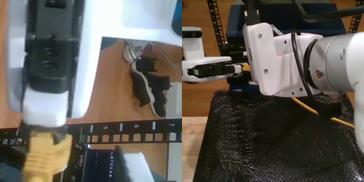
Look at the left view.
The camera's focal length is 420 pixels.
Point (144,53) lies at roughly 4.00 m from the camera.
The z-distance from the camera to point (149,47) is 4.00 m.
Out of point (148,88) and point (5,120), closest to the camera is point (5,120).
The additional distance from the camera to point (122,81), beyond point (86,181), is 2.98 m.
